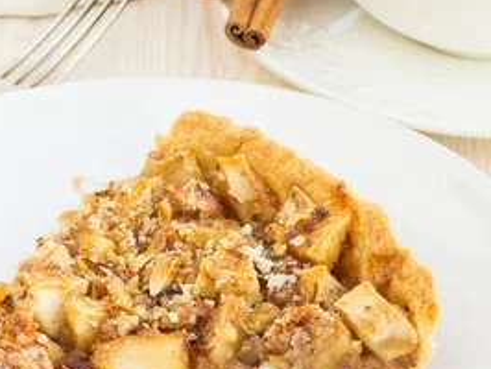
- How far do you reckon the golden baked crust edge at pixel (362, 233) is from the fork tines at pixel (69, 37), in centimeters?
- About 14.5 cm
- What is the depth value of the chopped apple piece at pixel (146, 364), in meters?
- About 0.537 m
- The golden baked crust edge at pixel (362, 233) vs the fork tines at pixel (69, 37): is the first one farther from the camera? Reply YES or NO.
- NO
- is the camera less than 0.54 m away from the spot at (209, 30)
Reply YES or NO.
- NO
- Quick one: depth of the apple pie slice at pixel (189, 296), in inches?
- About 21.8 in
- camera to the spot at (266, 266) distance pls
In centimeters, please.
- About 55.8 cm
